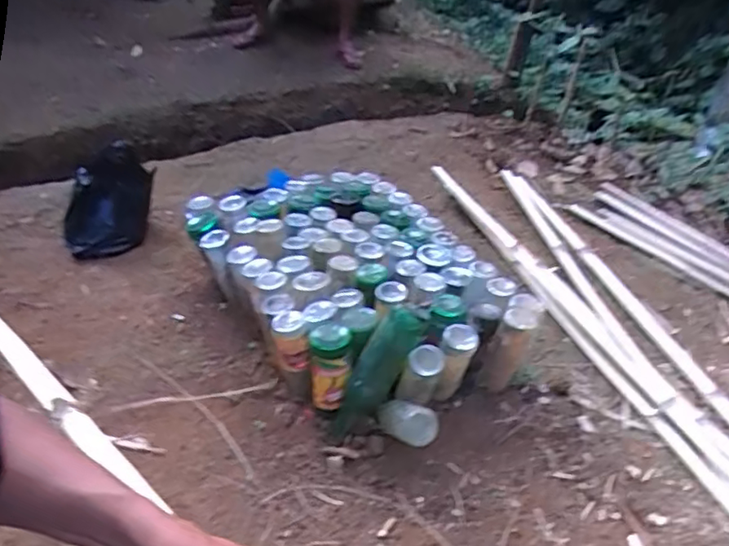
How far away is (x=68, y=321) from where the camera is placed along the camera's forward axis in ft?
4.413

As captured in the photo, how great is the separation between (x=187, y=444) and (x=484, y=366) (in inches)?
22.39

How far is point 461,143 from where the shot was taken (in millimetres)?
2359

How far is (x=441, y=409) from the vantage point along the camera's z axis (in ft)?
3.565

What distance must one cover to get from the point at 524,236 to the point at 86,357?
1165 mm

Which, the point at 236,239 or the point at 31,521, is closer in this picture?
the point at 31,521

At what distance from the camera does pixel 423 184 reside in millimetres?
1936

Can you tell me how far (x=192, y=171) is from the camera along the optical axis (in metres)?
2.086

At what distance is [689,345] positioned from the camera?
1.369m

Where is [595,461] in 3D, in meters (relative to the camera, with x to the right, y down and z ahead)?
(0.424, 0.346, 1.061)

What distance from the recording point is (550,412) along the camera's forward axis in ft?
3.745

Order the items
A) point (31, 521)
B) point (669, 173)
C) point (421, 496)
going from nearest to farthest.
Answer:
point (31, 521) < point (421, 496) < point (669, 173)

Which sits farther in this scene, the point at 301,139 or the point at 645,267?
the point at 301,139

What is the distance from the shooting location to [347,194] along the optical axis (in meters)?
1.432

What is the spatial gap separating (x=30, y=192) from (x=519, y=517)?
172.3 cm

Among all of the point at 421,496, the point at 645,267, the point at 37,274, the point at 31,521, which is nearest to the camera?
the point at 31,521

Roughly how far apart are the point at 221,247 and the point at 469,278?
0.522 metres

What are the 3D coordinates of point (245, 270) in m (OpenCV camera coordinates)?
(-0.239, -0.004, 1.160)

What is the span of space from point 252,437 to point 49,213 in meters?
1.122

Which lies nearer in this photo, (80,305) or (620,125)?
(80,305)

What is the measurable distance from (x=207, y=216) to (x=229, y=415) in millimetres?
461

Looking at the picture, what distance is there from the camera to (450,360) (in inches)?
40.42

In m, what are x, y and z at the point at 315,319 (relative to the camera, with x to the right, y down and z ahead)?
(-0.089, 0.083, 1.040)
